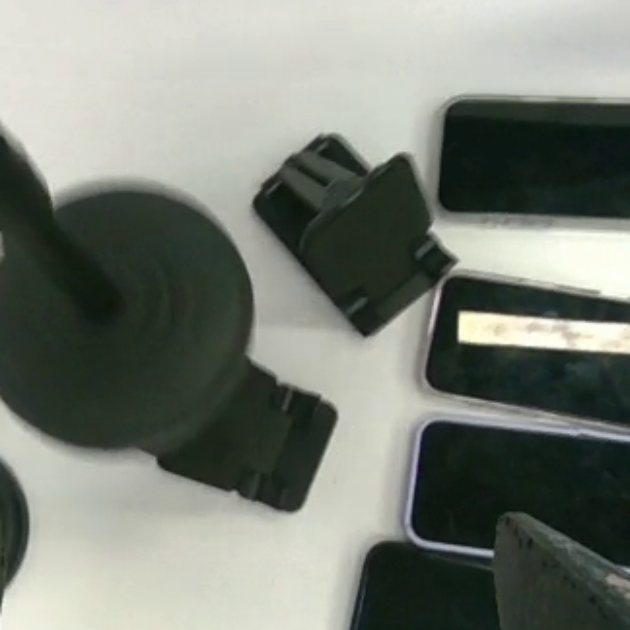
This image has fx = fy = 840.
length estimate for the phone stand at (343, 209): 109 millimetres
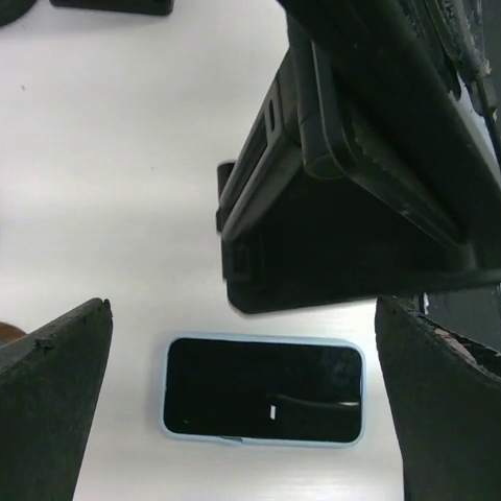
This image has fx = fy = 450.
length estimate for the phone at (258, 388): 148 millimetres
